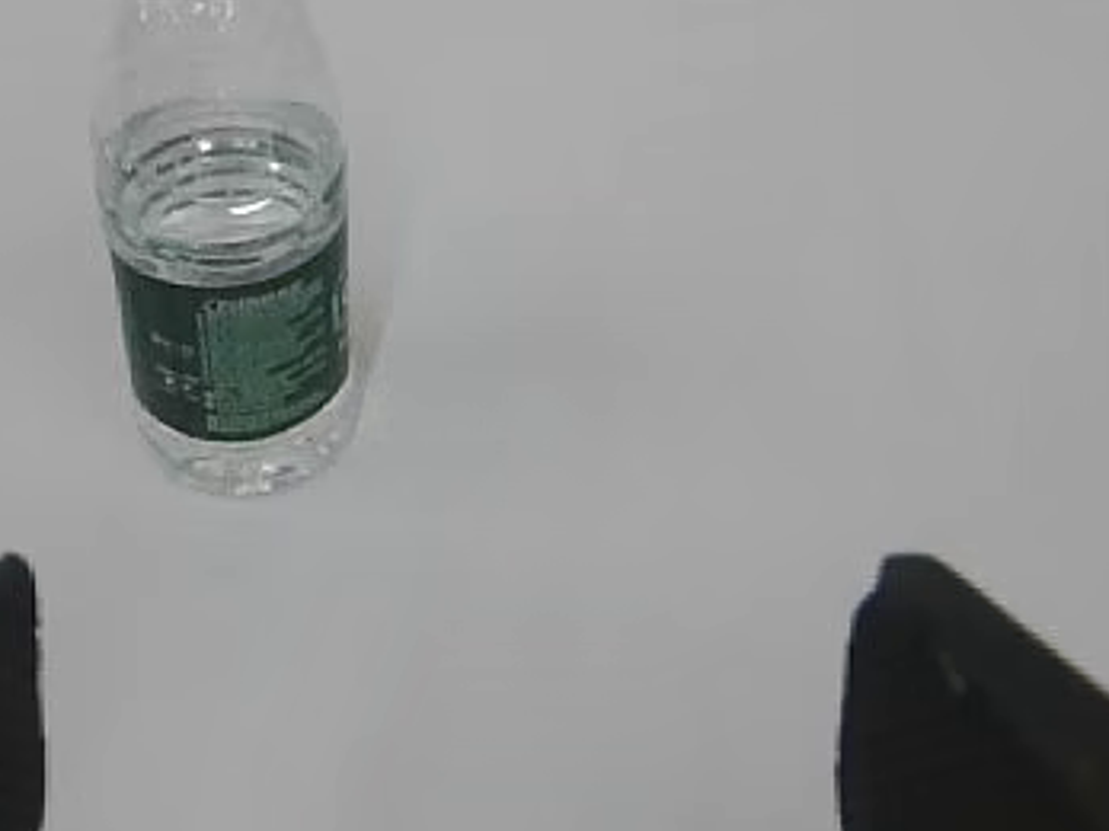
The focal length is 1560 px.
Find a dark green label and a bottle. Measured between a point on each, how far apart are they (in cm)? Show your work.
Dark green label: pixel (234, 365), depth ~ 38.0 cm
Bottle: pixel (222, 148), depth ~ 35.4 cm
Gap across the image ~ 5.1 cm
Depth gap = 38.0 - 35.4 = 2.6 cm
Straight-line distance = sqrt(gap across the image**2 + depth gap**2) = sqrt(5.1**2 + 2.6**2) = 5.7 cm
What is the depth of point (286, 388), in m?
0.390
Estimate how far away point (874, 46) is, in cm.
57.5
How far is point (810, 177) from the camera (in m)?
0.518
